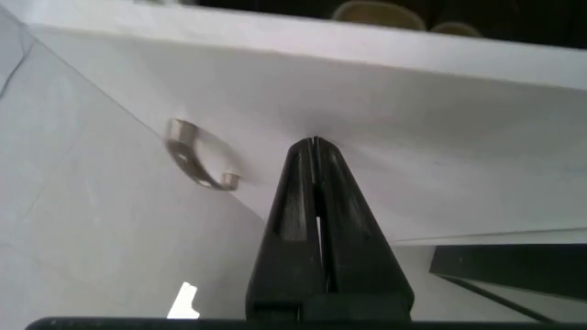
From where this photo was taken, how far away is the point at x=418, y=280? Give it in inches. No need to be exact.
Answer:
~37 inches
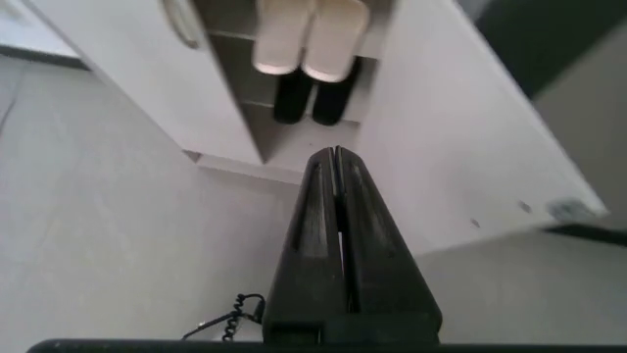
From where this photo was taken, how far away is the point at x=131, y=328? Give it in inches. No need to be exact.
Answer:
~33 inches
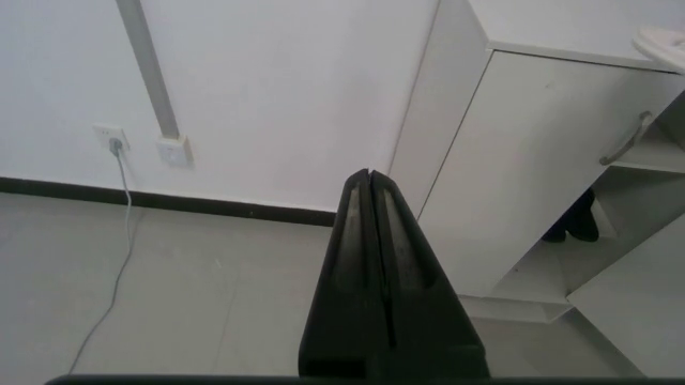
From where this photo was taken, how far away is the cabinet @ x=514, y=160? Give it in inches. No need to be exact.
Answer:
~17 inches
